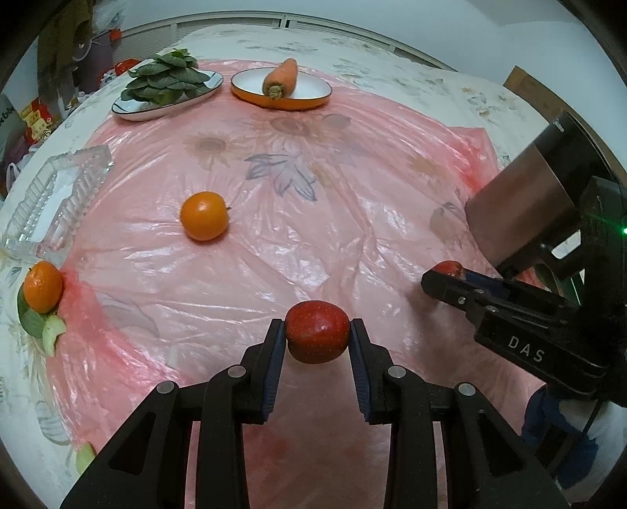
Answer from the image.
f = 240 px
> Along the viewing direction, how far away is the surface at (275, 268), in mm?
Its depth is about 172 millimetres.
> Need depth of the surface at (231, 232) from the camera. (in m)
Roughly 0.178 metres.
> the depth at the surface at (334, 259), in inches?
It's about 7.3 inches away.
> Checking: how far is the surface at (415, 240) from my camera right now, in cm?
Roughly 21.7 centimetres.
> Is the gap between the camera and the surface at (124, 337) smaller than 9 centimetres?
no
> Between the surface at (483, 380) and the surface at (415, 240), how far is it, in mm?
150 millimetres or so.
